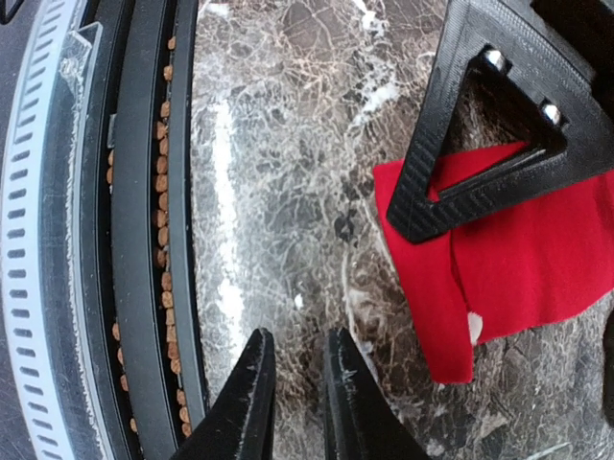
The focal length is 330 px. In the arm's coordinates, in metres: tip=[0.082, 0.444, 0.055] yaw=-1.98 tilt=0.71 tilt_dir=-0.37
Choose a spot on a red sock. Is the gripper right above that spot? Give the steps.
Red sock: pixel (525, 267)
Where the gripper would land: (306, 319)
Gap right in the image ≈ 0.090 m
Gap up in the image ≈ 0.017 m
Image right, in the arm's axes = (cos(yaw), sin(yaw)) = (cos(-1.98), sin(-1.98)) = (-0.398, -0.917)
Image up, in the arm's axes = (-sin(yaw), cos(yaw)) = (0.917, -0.398)
Move = gap right × image right + gap up × image up = 0.090 × (-0.398, -0.917) + 0.017 × (0.917, -0.398) = (-0.020, -0.089) m
New position = tip + move = (0.082, 0.444) + (-0.020, -0.089) = (0.062, 0.355) m
Length of the move = √((-0.020)² + (-0.089)²) = 0.091 m
Lined up (within 0.02 m)? 0.091 ≥ 0.02, so no
